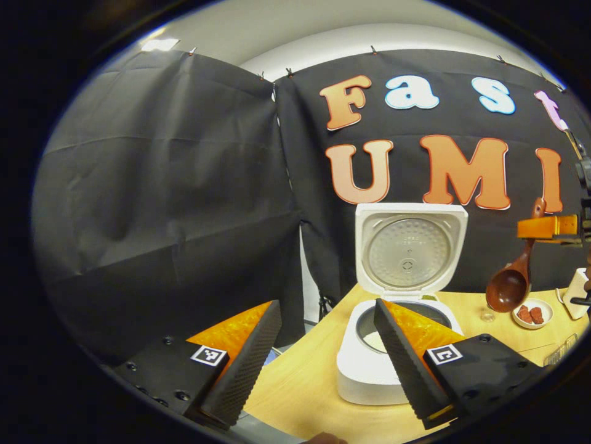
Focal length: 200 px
- depth of the spot at pixel x=159, y=273: 475 mm.
- which farther the spot at pixel x=352, y=74 vs the spot at pixel x=481, y=152: The spot at pixel x=352, y=74.
- depth excess of the spot at pixel x=349, y=137 over the spot at pixel x=225, y=311: 121 mm.
- the spot at pixel x=266, y=144 camera range: 955 mm.
- viewer distance to the spot at pixel x=444, y=245: 324 mm.
